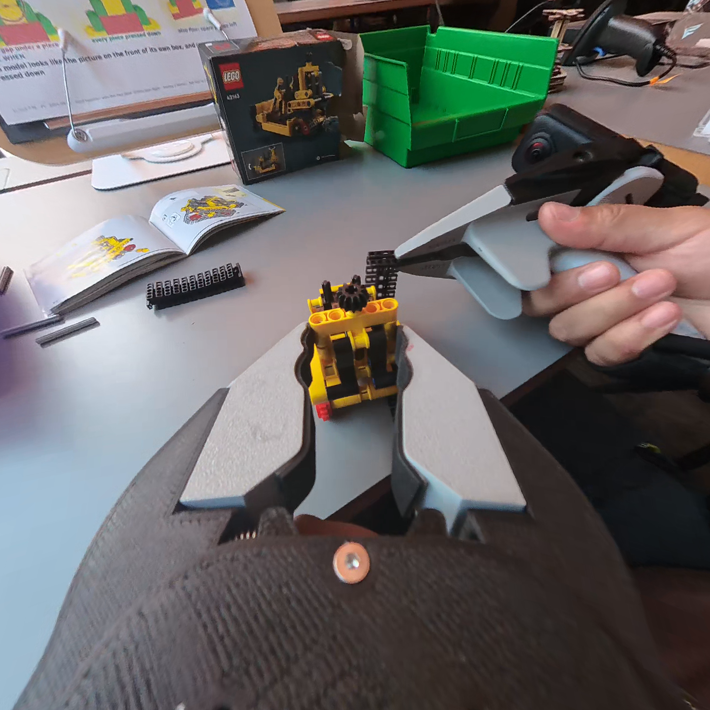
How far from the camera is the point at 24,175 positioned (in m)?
0.441

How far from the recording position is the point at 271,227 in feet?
1.039

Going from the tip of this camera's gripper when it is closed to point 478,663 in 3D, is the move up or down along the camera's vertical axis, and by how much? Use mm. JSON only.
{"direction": "down", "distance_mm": 56}

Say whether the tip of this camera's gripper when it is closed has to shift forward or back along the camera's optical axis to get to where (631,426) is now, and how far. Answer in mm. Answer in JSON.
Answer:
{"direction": "forward", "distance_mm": 153}

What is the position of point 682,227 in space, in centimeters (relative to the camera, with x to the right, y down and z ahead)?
(15.3, -5.9, 13.9)

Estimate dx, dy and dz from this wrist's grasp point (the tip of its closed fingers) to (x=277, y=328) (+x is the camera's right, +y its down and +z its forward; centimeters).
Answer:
(-5.8, -0.5, 7.2)

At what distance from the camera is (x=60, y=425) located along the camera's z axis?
0.182 meters

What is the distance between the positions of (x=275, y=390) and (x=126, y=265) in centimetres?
25.6

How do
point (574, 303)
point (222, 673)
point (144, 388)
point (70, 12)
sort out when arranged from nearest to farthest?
point (222, 673) < point (574, 303) < point (144, 388) < point (70, 12)

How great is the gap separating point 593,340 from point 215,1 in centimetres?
52.1

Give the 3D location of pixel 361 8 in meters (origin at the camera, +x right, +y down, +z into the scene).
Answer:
(0.032, -1.622, 1.394)

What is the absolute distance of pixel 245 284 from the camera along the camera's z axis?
259mm

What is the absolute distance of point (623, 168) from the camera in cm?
15.2

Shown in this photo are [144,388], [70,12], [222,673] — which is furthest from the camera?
[70,12]

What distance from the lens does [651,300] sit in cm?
14.1

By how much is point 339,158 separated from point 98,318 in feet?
1.174

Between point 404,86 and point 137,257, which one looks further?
point 404,86

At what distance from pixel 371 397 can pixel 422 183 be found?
0.317 meters

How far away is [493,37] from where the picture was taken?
42.0 cm

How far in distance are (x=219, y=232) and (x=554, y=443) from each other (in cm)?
40.1

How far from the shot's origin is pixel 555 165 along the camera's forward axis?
15.0cm

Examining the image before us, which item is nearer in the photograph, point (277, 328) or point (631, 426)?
point (277, 328)

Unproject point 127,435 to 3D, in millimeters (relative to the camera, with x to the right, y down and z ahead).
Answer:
(-134, 47, 176)

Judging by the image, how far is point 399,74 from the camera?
12.71 inches

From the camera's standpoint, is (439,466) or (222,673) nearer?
(222,673)

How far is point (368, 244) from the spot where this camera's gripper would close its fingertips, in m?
0.165

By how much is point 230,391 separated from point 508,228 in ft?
0.523
